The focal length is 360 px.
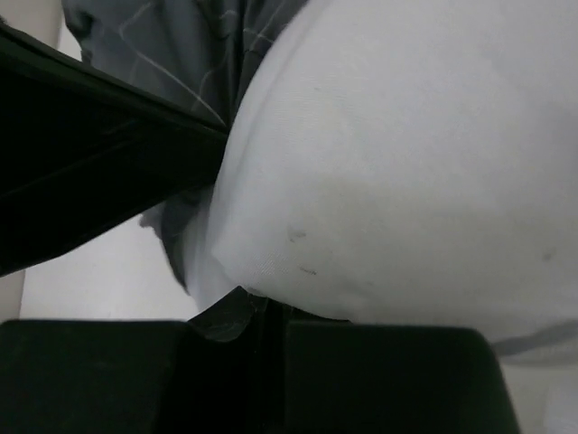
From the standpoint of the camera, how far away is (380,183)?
0.313 feet

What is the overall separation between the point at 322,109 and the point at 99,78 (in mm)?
68

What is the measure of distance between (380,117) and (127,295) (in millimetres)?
547

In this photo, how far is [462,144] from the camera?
3.61 inches

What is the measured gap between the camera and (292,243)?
10.1cm

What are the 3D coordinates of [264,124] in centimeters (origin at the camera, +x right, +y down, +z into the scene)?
(-0.9, -2.6, 10.5)

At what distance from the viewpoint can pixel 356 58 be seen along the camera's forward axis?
10.0 centimetres

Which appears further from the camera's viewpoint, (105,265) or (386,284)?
(105,265)

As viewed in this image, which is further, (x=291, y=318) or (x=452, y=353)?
(x=291, y=318)

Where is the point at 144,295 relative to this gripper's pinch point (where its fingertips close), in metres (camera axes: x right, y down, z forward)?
(-0.220, 0.102, 0.377)

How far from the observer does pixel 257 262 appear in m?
0.11

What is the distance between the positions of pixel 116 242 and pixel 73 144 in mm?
512

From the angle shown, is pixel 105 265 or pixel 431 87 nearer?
pixel 431 87

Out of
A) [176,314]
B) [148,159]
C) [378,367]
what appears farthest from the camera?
[176,314]

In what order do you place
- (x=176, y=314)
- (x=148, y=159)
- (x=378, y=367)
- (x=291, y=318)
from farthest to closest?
(x=176, y=314)
(x=148, y=159)
(x=291, y=318)
(x=378, y=367)

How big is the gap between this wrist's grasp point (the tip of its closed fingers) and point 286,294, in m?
0.06

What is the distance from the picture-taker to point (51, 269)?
632 mm

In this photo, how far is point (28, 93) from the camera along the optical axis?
3.66 inches

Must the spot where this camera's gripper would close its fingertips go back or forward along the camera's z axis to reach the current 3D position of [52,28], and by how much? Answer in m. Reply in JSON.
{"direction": "forward", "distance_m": 0.556}

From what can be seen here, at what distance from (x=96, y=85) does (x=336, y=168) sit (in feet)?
0.24

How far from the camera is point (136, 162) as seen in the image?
11.6 cm

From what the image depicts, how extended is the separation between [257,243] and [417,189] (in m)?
0.05

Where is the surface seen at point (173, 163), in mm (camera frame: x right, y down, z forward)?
(-42, -17, 122)

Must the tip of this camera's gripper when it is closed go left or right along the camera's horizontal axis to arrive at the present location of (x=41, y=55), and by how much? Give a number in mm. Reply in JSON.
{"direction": "left", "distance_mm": 66}

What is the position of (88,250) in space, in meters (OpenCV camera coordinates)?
(-0.349, 0.061, 0.592)

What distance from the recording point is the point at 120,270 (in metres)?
0.55

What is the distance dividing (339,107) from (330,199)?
26mm
